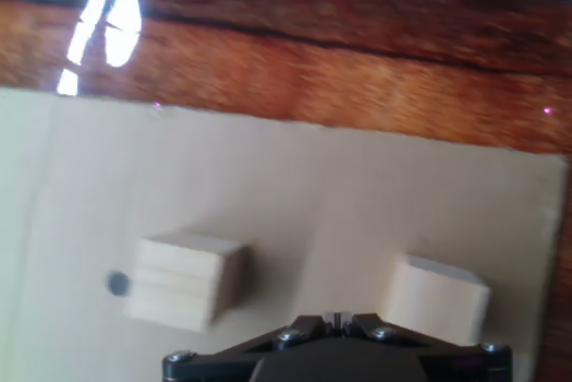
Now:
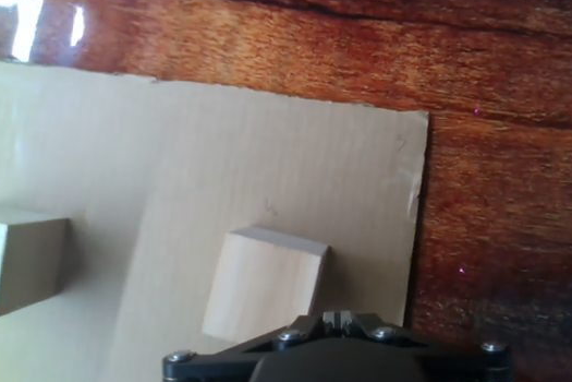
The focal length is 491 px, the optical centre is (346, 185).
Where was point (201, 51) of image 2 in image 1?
[361, 102]
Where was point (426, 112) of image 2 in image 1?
[564, 157]
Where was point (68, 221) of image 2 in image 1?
[247, 247]
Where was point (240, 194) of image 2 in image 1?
[397, 227]
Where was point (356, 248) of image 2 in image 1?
[499, 275]
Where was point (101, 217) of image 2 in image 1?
[278, 245]
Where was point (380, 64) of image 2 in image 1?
[522, 113]
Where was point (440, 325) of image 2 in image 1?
out of view
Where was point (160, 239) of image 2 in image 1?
[328, 264]
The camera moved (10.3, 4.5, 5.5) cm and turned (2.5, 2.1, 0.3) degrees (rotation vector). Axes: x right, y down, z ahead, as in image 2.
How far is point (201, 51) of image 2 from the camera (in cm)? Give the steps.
Match in image 1: (361, 102)
Lens distortion: small
With the camera's turn undone = (361, 102) rotated by (-2.5, -2.1, -0.3) degrees = (343, 124)
Parallax in x = 343 - 201 = 142 px
Pixels from centre = 343 - 346 = -3 px
Depth = (focal length * move right - pixels from centre * move ahead) / parallax = (491 * 10.3 - (-3) * 5.5) / 142 = (5057.3 - (-16.5)) / 142 = 5073.8 / 142 = 35.7 cm
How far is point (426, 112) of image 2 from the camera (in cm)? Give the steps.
Match in image 1: (564, 157)
Lens distortion: small
With the camera's turn undone = (564, 157) rotated by (-2.5, -2.1, -0.3) degrees = (542, 178)
Parallax in x = 542 - 426 = 116 px
Pixels from centre = 542 - 346 = 196 px
Depth = (focal length * move right - pixels from centre * move ahead) / parallax = (491 * 10.3 - 196 * 5.5) / 116 = (5057.3 - 1078) / 116 = 3979.3 / 116 = 34.3 cm
